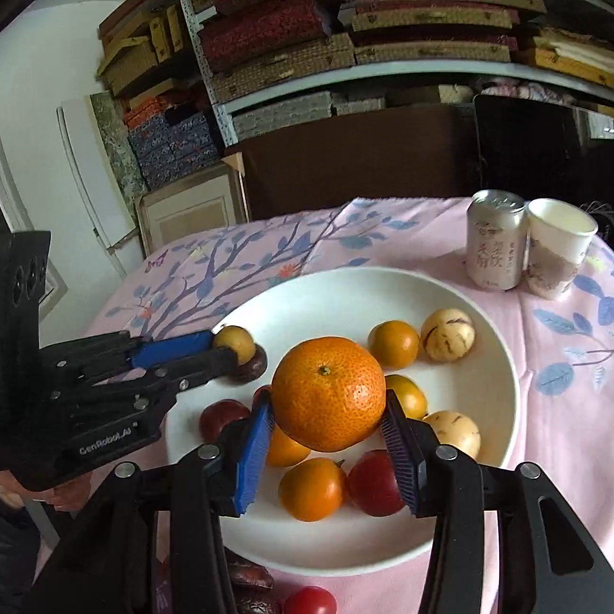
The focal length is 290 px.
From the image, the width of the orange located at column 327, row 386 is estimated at 0.041 m.
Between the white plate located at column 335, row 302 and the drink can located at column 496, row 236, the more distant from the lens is the white plate.
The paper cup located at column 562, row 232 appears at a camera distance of 0.181 m.
